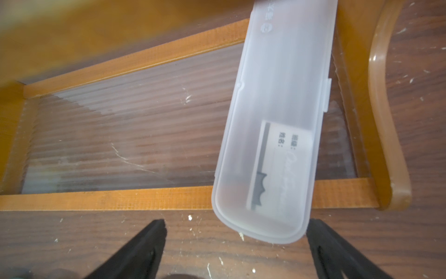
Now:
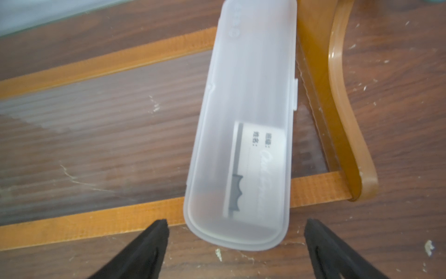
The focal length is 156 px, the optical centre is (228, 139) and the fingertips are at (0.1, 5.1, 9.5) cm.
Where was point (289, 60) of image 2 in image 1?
[323, 60]
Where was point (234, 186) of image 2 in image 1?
[257, 182]
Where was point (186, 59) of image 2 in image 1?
[217, 53]
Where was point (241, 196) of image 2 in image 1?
[264, 192]
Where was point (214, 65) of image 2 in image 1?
[244, 62]
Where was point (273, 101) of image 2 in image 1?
[302, 102]
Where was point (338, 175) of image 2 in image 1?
[366, 182]
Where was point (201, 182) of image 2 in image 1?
[228, 175]
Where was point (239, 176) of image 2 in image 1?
[263, 174]
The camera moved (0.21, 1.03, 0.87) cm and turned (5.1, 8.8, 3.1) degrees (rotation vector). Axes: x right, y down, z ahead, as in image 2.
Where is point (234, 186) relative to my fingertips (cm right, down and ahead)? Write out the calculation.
Match in image 1: (257, 182)
Lens distortion: small
Without the rotation = (257, 182) rotated by (-5.1, -8.8, -3.1) degrees = (236, 195)
Parallax in y = 195 − 186 = 9 px, too small to triangulate
Depth by eye ≈ 11.6 cm
Right of the camera ≈ 0.5 cm
Down from the camera ≈ 3.2 cm
Offset = (right, down, depth) − fingertips = (0.5, 3.2, 11.6) − (0.1, 5.1, 9.5) = (0.4, -1.9, 2.1) cm
Is that point where the fingertips would close? no
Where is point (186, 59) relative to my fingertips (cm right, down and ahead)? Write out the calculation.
Match in image 1: (217, 53)
Lens distortion: small
Without the rotation = (217, 53) rotated by (-5.1, -8.8, -3.1) degrees = (189, 70)
Parallax in y = 70 − 59 = 11 px
Pixels from centre = 70 − 139 = -69 px
Depth = (focal length × move down − pixels from centre × move ahead) / parallax = (156 × 1.03 − (-69) × 0.87) / 11 = (160.68 − (-60.03)) / 11 = 220.71 / 11 = 20.1 cm
Right of the camera ≈ -5.4 cm
Down from the camera ≈ -9.7 cm
Offset = (right, down, depth) − fingertips = (-5.4, -9.7, 20.1) − (0.1, 5.1, 9.5) = (-5.5, -14.8, 10.6) cm
Is that point where the fingertips would close? no
